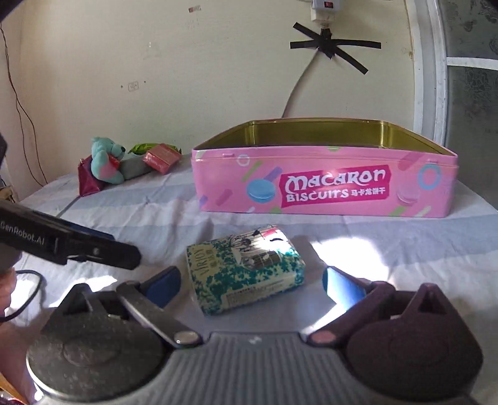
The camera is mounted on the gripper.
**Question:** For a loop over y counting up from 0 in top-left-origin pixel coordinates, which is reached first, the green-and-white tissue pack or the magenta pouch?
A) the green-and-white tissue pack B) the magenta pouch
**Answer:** B) the magenta pouch

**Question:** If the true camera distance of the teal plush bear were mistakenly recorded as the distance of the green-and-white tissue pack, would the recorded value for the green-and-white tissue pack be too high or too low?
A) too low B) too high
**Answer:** B) too high

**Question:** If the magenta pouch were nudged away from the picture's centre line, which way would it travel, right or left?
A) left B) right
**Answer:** A) left

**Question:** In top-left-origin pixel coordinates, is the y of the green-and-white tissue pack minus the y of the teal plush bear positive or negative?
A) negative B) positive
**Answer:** B) positive

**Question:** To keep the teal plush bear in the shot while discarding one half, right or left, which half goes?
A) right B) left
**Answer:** A) right

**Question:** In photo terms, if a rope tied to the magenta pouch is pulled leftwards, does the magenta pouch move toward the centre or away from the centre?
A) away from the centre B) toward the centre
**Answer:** A) away from the centre

